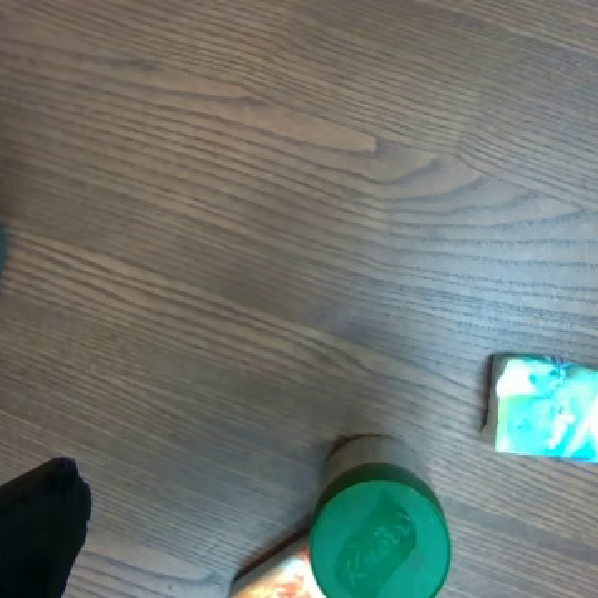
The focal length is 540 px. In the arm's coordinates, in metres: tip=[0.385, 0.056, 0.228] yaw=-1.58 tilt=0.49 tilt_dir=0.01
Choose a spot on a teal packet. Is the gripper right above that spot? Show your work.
Teal packet: at (558, 404)
Going straight down, the gripper lands at: (350, 368)
Error right in the image ≈ 0.114 m
Error up in the image ≈ -0.016 m
Image right, in the arm's axes = (cos(yaw), sin(yaw)) = (cos(-1.58), sin(-1.58)) = (-0.009, -1.000)
Image up, in the arm's axes = (-sin(yaw), cos(yaw)) = (1.000, -0.009)
Move = error right * image right + error up * image up = 0.114 * (-0.009, -1.000) + (-0.016) * (1.000, -0.009) = (-0.017, -0.114) m
New position = tip + move = (0.385, 0.056) + (-0.017, -0.114) = (0.368, -0.058) m
Distance to move = sqrt((-0.017)^2 + (-0.114)^2) = 0.115 m
Lined up (within 0.02 m)? 0.115 >= 0.02, so no
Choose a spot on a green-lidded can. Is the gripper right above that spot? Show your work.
Green-lidded can: at (377, 530)
Going straight down, the gripper lands at: (350, 368)
Error right in the image ≈ 0.014 m
Error up in the image ≈ -0.064 m
Image right, in the arm's axes = (cos(yaw), sin(yaw)) = (cos(-1.58), sin(-1.58)) = (-0.009, -1.000)
Image up, in the arm's axes = (-sin(yaw), cos(yaw)) = (1.000, -0.009)
Move = error right * image right + error up * image up = 0.014 * (-0.009, -1.000) + (-0.064) * (1.000, -0.009) = (-0.064, -0.013) m
New position = tip + move = (0.385, 0.056) + (-0.064, -0.013) = (0.321, 0.043) m
Distance to move = sqrt((-0.064)^2 + (-0.013)^2) = 0.065 m
Lined up (within 0.02 m)? 0.065 >= 0.02, so no
